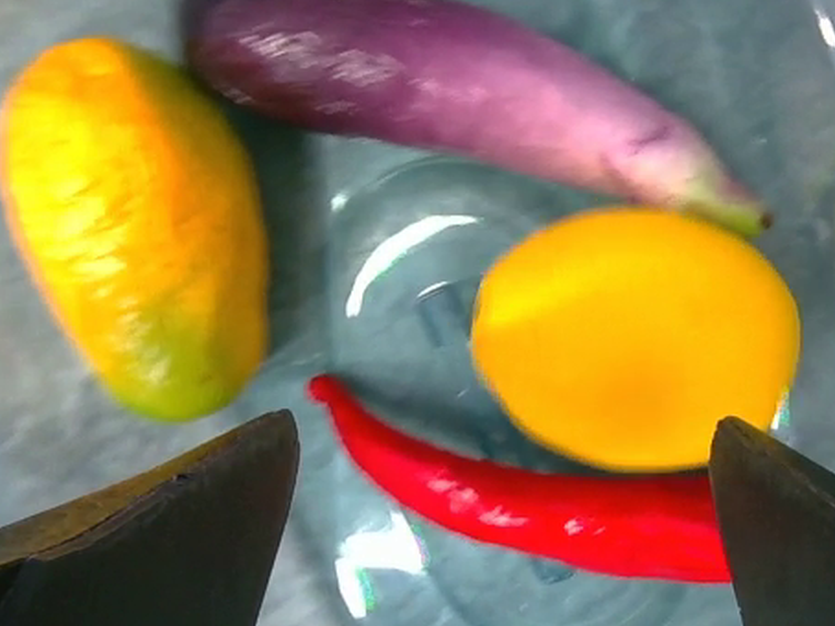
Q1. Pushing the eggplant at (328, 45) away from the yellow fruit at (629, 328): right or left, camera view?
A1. Left

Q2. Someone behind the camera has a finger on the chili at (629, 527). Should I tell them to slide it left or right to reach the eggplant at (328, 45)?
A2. Left

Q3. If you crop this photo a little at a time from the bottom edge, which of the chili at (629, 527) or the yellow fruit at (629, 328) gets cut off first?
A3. The chili

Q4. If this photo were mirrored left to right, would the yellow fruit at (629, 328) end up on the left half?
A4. Yes

